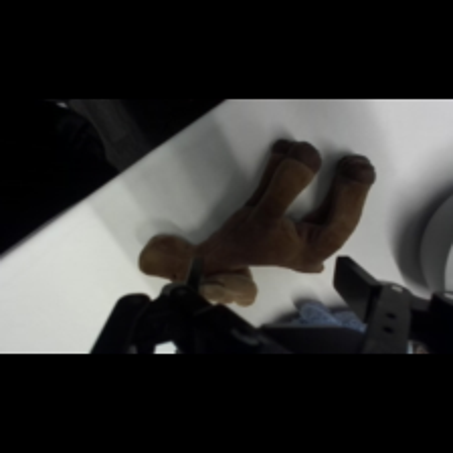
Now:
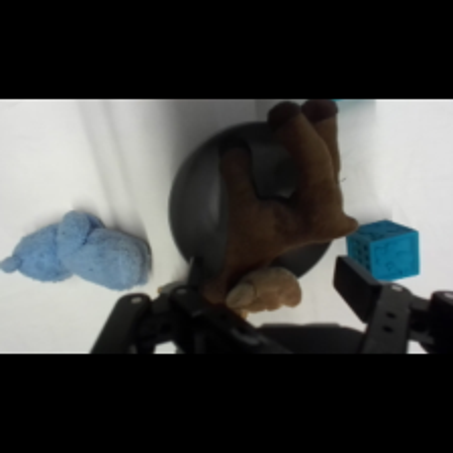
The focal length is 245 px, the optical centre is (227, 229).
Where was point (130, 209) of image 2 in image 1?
hidden
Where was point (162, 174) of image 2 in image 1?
[373, 242]
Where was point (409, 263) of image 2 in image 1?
out of view
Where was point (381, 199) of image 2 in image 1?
out of view
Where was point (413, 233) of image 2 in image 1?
out of view
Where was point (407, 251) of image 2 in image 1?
out of view
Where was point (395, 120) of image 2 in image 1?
out of view
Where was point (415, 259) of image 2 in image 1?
out of view
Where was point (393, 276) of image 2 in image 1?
out of view
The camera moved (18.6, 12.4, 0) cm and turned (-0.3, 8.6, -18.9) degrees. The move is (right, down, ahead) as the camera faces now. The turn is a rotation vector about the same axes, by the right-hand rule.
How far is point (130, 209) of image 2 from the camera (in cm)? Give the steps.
In image 1: hidden, so can't triangulate
Depth ≈ 30.5 cm
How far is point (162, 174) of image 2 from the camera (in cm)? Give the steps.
In image 1: (373, 242)
Lens distortion: small
Corrected for the turn = (373, 242) rotated by (0.3, -8.6, 18.9) degrees = (317, 277)
Shift in x = 317 − 162 = 155 px
Pixels from centre = 317 − 227 = 90 px
Depth = (focal length × move right − pixels from centre × move ahead) / shift = (245 × 18.6 − 90 × 0) / 155 = (4557 − 0) / 155 = 4557 / 155 = 29.4 cm
